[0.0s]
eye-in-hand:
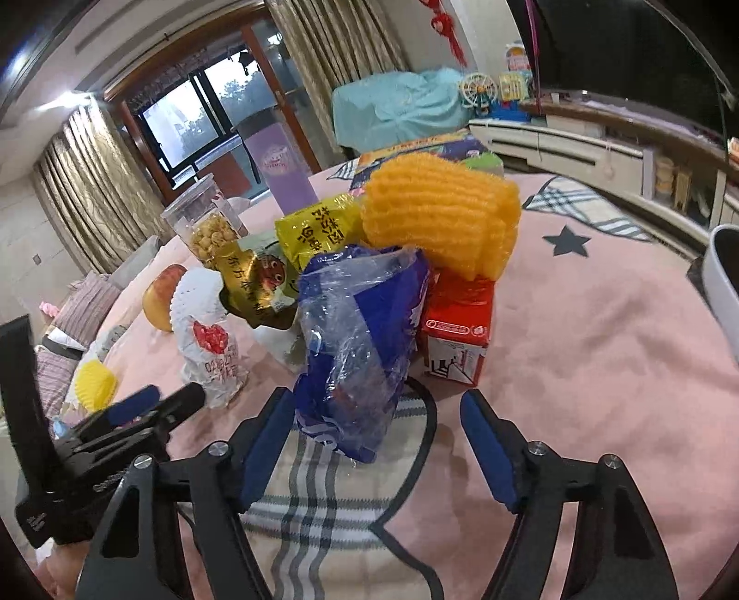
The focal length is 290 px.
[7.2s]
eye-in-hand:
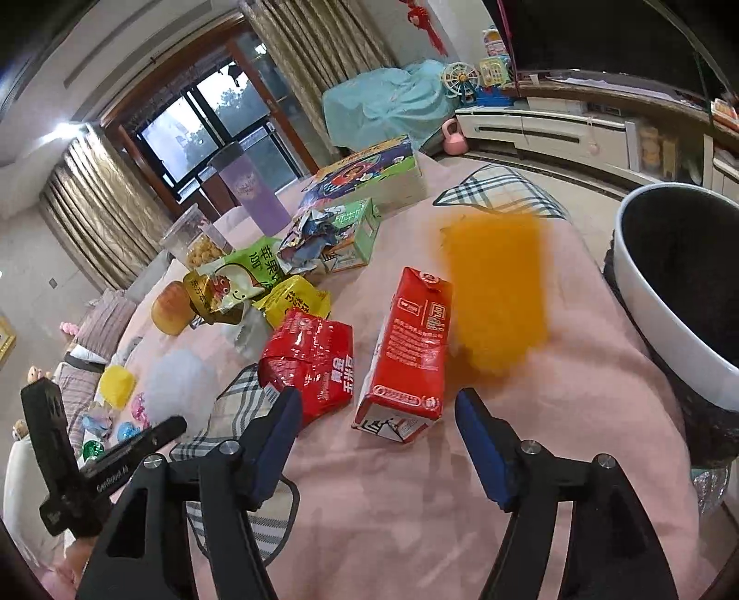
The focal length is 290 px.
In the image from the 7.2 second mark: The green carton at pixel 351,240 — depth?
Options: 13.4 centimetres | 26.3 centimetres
26.3 centimetres
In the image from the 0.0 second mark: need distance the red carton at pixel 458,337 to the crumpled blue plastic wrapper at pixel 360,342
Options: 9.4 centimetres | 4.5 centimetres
4.5 centimetres
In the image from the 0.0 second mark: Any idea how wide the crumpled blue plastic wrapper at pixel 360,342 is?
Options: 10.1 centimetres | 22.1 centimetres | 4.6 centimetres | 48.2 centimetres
4.6 centimetres
